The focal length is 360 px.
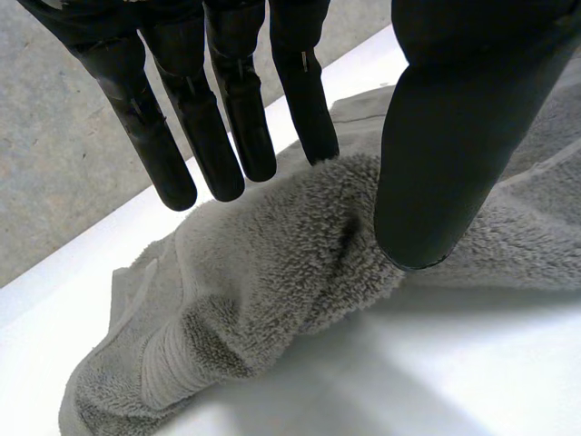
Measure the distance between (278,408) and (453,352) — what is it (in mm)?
94

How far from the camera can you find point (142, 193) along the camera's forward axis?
62.2cm

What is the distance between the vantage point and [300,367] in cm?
20.1

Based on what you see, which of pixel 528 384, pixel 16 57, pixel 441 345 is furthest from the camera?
pixel 16 57

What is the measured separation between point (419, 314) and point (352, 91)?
1.454 feet

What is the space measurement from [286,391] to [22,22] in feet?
1.971

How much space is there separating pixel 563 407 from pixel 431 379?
0.160ft

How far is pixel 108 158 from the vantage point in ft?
1.938

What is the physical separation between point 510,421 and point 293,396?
0.100 metres

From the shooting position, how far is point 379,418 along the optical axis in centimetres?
16.2

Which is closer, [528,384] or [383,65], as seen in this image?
[528,384]

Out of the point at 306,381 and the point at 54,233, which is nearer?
the point at 306,381

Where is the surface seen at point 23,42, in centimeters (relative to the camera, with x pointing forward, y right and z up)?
(49.6, -37.7, 25.1)

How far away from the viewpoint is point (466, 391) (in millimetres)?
155

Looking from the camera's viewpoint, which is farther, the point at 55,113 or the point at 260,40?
the point at 260,40

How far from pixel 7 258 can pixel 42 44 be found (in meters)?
0.325

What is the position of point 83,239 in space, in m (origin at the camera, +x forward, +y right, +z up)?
(0.567, -0.332, -0.029)

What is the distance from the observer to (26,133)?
1.720 feet

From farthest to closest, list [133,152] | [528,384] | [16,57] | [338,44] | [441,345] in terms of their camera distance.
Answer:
[338,44] > [133,152] > [16,57] > [441,345] > [528,384]

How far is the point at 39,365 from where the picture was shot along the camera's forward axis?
0.336 meters

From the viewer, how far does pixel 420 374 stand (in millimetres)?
169

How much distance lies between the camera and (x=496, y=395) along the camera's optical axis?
0.148m

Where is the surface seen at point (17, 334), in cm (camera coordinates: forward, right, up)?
(40.6, -31.5, -13.1)
